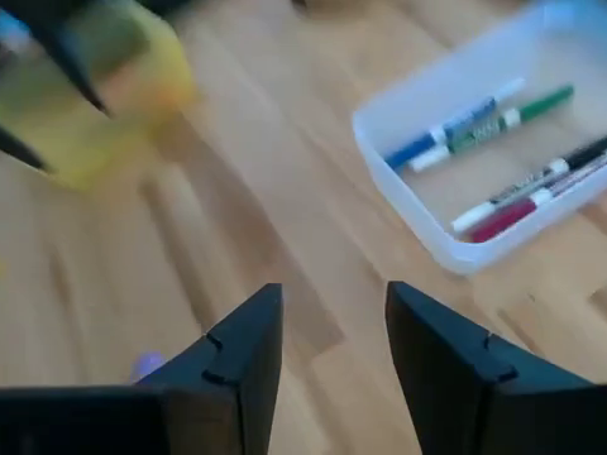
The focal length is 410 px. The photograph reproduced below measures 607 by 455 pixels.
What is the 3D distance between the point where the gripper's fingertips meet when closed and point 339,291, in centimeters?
18.4

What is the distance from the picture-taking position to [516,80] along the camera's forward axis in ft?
1.065

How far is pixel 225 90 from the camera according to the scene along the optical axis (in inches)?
16.63

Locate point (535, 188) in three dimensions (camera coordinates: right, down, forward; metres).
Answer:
(0.162, -0.027, 0.285)

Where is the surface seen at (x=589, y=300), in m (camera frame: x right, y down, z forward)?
(0.176, 0.045, 0.249)

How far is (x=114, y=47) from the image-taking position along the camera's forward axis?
1.503 ft

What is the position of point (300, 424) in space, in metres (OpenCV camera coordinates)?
(-0.002, 0.123, 0.255)

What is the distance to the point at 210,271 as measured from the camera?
32.3cm

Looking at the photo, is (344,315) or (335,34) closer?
(344,315)

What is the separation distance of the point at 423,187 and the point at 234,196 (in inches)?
6.16

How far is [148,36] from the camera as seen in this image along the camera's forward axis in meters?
0.410

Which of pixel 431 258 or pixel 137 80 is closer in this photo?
pixel 431 258

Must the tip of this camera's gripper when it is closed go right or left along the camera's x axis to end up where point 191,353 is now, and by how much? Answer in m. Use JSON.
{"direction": "left", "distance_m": 0.028}

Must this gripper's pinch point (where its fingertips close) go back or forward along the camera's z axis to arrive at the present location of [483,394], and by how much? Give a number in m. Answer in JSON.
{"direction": "back", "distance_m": 0.050}

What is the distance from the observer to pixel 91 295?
340 mm

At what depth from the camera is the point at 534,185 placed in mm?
288

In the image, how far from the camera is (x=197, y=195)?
1.194 ft

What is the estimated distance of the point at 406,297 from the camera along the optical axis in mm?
92

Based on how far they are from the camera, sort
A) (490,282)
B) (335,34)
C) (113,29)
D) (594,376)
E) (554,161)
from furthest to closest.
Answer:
(113,29) > (335,34) > (554,161) > (490,282) > (594,376)

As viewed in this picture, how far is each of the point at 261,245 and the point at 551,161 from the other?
22.5 cm

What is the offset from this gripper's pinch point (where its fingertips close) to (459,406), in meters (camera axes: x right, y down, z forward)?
(0.016, 0.011, -0.043)

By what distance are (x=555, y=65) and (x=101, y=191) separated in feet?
1.341

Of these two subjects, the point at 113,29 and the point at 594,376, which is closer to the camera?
the point at 594,376

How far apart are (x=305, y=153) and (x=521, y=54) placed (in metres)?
0.183

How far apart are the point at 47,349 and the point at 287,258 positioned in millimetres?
209

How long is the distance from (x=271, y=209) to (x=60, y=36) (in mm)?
182

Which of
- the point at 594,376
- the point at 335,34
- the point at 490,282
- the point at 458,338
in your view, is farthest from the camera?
the point at 335,34
